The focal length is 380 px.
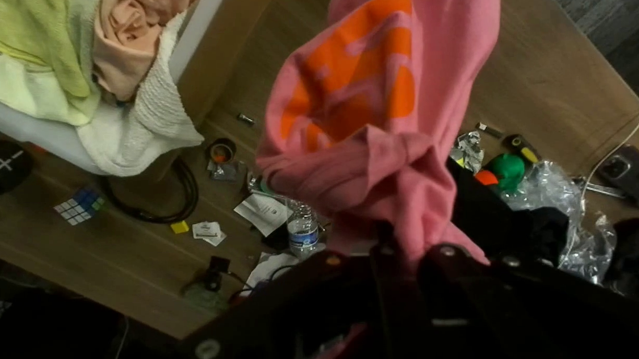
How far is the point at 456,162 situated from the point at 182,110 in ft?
1.861

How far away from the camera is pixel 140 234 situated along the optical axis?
943mm

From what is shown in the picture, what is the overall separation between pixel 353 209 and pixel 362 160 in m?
0.022

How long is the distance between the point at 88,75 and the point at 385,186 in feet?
1.137

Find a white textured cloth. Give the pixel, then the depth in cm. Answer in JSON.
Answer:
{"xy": [148, 118], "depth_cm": 36.0}

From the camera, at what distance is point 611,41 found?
4.389 ft

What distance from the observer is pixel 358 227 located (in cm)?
15.0

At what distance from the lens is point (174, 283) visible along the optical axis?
1030 mm

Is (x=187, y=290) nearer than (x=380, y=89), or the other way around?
(x=380, y=89)

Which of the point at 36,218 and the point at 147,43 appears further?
the point at 36,218

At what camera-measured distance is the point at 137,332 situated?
2.249 m

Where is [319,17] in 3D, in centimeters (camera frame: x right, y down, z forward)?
(0.1, -27.7, 65.7)

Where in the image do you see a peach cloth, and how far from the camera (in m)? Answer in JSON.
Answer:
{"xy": [129, 56], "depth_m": 0.338}

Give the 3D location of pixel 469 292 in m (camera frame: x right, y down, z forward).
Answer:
(0.038, 0.029, 0.097)

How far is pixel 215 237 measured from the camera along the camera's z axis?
926mm

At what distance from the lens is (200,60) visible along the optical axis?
0.340m

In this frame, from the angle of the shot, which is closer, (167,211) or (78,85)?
(78,85)

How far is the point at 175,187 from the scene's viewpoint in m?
0.860

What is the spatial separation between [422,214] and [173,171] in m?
0.787
